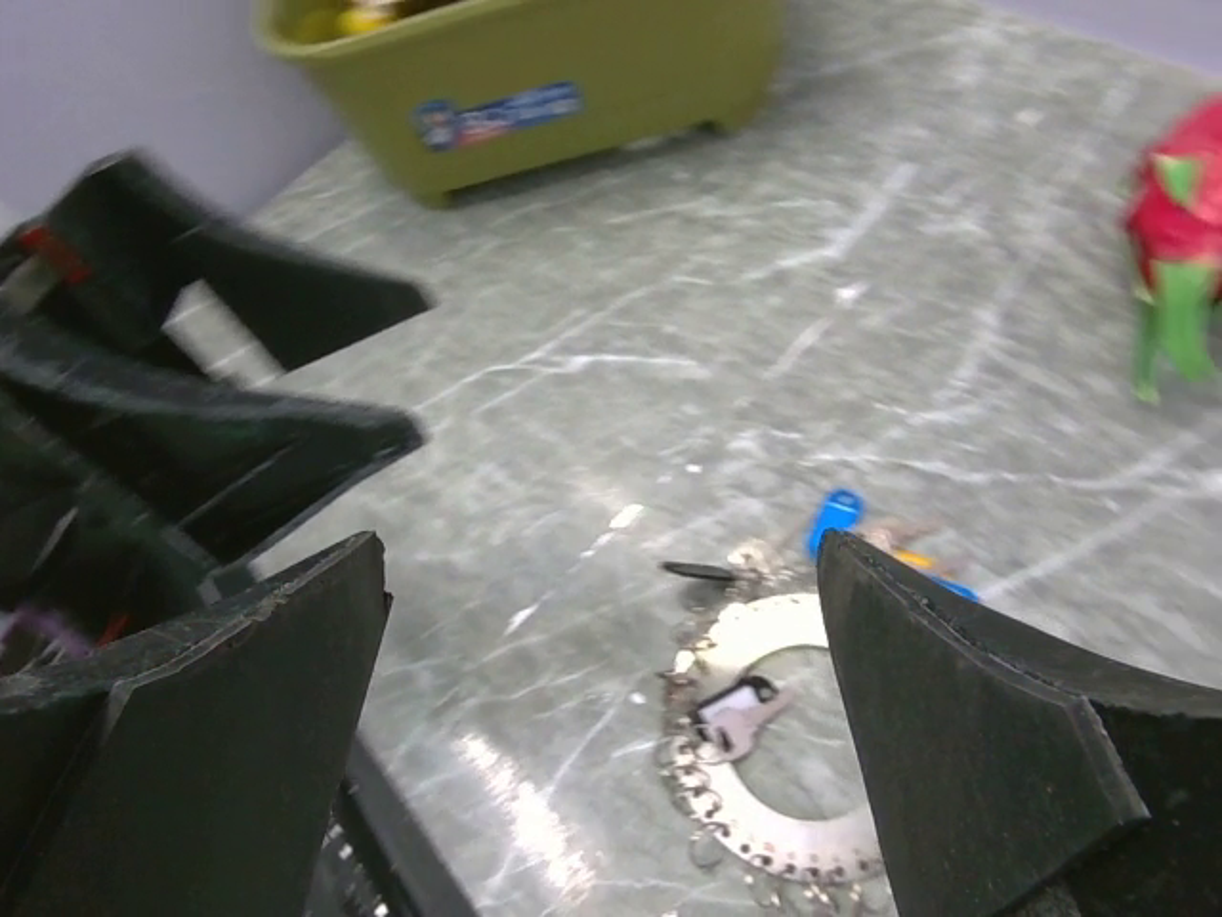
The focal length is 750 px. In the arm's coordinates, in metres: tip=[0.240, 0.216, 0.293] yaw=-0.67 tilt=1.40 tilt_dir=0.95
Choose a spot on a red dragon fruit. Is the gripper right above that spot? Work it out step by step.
Red dragon fruit: at (1173, 220)
Going straight down, the gripper lands at: (755, 755)
Offset right in the picture ~ 0.249 m
Offset up in the picture ~ 0.251 m
Picture right, in the arm's axes = (cos(yaw), sin(yaw)) = (cos(-0.67), sin(-0.67)) = (0.784, -0.621)
Picture up, in the arm's axes = (-sin(yaw), cos(yaw)) = (0.621, 0.784)
Move = offset right * picture right + offset up * picture up = 0.249 * (0.784, -0.621) + 0.251 * (0.621, 0.784) = (0.351, 0.042) m
Goal = tip + move = (0.240, 0.216) + (0.351, 0.042) = (0.591, 0.258) m
Distance to move = sqrt(0.351**2 + 0.042**2) = 0.354 m
Lined up (within 0.02 m)? 0.354 >= 0.02, so no
